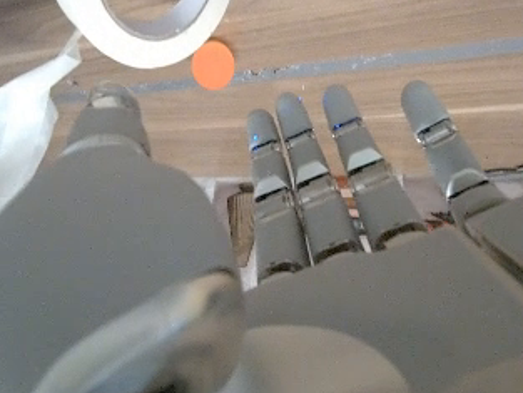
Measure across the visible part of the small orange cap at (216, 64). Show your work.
Actual size: about 4.1 cm
Edges: (191, 64), (234, 64)
Size in the image = 234 - 191 = 43 px
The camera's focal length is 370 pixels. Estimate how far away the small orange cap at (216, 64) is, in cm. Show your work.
Distance from the camera = focal length * actual size / size in the image = 370 * 4.1 / 43 = 35.3 cm
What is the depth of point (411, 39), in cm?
32.5
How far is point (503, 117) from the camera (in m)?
0.407
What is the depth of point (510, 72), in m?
0.346
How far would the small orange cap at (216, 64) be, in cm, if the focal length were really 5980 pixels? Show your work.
Distance from the camera = focal length * actual size / size in the image = 5980 * 4.1 / 43 = 570.2 cm
